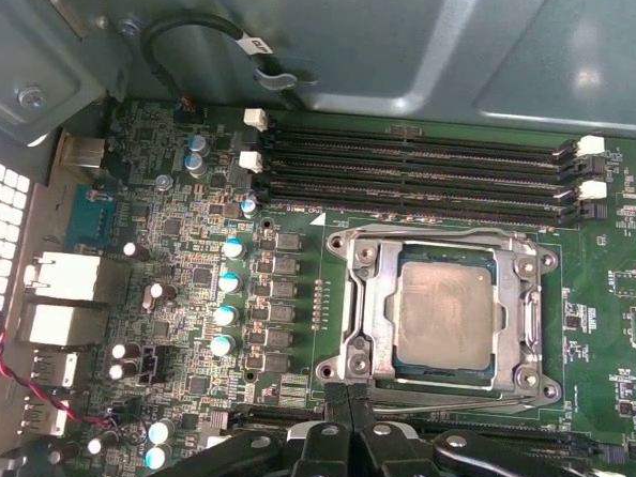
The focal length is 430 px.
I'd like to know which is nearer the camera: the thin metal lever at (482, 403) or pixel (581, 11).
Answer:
pixel (581, 11)
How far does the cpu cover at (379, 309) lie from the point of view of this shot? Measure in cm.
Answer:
around 17.7 centimetres
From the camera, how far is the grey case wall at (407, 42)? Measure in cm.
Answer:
around 15.7 centimetres
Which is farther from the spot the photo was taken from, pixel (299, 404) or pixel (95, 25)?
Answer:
pixel (299, 404)
